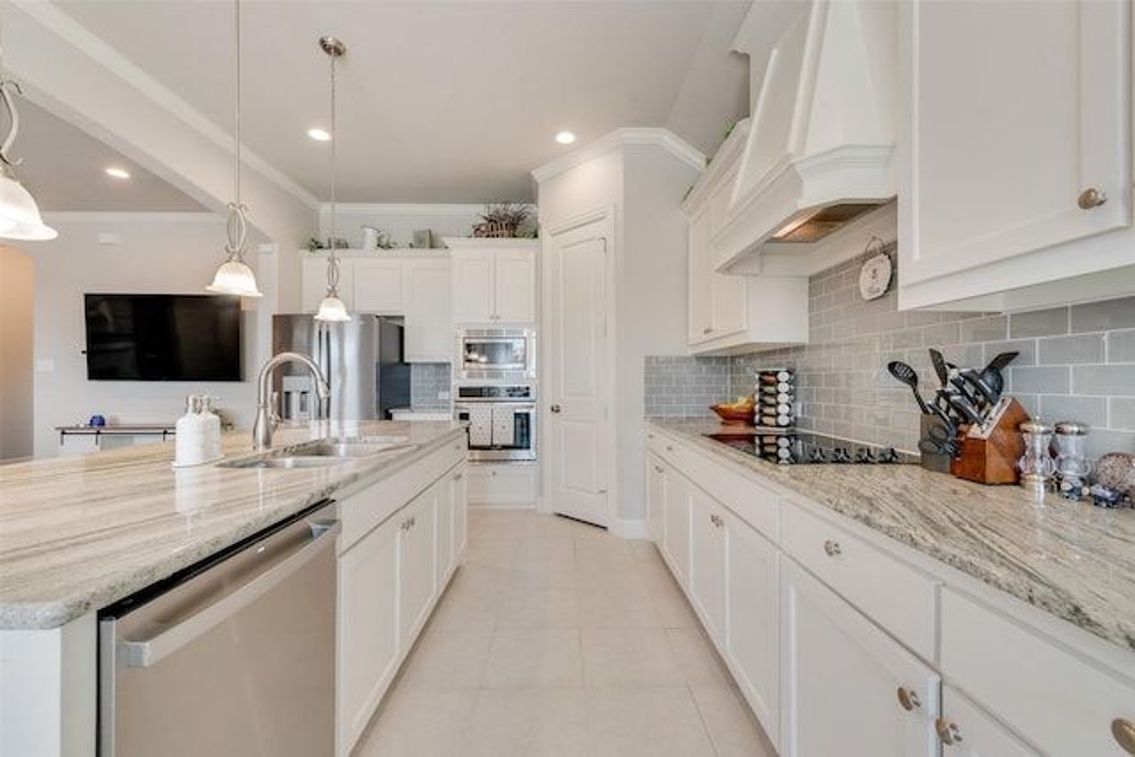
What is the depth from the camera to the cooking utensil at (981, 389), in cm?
119.9
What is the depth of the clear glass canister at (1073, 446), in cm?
101.0
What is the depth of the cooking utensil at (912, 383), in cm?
142.3
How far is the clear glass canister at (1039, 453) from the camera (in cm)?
104.4
